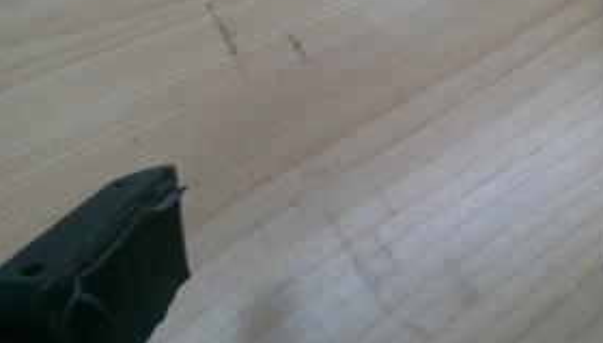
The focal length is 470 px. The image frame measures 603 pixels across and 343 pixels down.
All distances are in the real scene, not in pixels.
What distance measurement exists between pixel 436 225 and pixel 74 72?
140 millimetres

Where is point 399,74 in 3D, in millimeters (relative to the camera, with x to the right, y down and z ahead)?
(34, -33, 156)

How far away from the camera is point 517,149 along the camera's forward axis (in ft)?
0.449

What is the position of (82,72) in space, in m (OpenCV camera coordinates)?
(-0.079, -0.036, 0.178)

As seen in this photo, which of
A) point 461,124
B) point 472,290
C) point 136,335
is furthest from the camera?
point 461,124

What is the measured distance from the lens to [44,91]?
17.6 centimetres

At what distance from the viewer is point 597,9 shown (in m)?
0.156

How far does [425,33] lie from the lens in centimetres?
16.2

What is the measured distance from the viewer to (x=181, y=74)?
0.170 m

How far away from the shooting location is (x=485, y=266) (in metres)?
0.123

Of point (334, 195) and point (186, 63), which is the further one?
point (186, 63)

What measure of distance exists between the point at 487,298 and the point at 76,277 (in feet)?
0.321

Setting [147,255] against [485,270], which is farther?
[485,270]

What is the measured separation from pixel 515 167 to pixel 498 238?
2.3 centimetres

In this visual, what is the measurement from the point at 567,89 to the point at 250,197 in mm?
107

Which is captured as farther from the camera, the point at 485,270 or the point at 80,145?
the point at 80,145

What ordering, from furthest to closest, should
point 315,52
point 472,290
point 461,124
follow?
point 315,52 > point 461,124 > point 472,290

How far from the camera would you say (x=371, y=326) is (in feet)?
0.400

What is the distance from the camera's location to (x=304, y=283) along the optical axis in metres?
0.130

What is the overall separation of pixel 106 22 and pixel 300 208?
11.3 centimetres

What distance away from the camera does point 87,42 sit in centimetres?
18.5

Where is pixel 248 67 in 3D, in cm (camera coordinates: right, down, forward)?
(-1.8, -3.7, 16.7)

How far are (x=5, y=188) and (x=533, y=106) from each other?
0.563 feet
